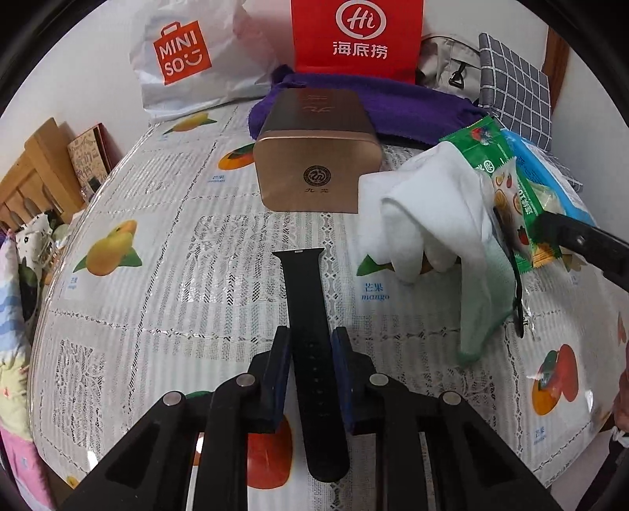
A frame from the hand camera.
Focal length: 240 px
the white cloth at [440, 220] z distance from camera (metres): 0.09
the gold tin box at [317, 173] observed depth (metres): 0.15
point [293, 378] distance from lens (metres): 0.12
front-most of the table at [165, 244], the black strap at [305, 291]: black strap
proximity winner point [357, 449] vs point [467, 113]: point [357, 449]
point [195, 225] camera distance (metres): 0.17
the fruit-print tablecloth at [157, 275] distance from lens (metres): 0.15
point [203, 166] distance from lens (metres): 0.22
